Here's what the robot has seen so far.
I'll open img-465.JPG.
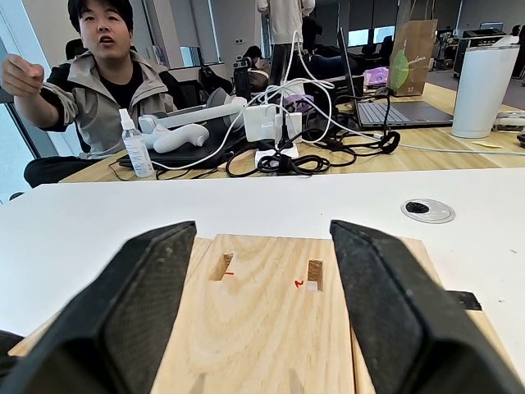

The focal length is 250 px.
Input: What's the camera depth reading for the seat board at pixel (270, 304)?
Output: That's 19.2cm.
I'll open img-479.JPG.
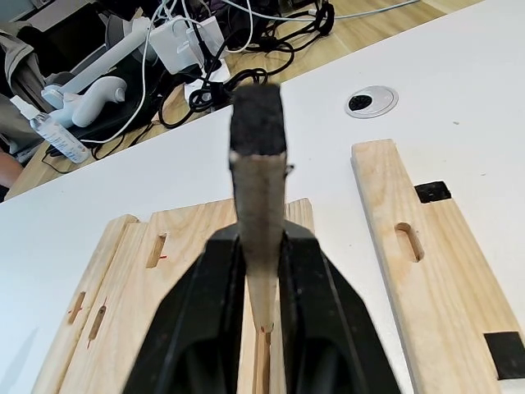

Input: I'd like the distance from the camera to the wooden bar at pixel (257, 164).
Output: Approximately 5.4cm.
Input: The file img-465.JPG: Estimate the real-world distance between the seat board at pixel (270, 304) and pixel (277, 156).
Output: Approximately 34.7cm.
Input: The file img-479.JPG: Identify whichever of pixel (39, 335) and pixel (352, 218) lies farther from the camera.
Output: That's pixel (39, 335).
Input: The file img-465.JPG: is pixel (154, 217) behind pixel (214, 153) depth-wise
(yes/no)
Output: no
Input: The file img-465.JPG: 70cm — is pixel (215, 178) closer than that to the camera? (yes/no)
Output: yes
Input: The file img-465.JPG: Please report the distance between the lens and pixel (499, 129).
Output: Maybe 56.0cm.
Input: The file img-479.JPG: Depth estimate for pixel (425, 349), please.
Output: Maybe 13.8cm.
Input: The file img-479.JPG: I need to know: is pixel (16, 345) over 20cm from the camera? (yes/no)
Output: yes
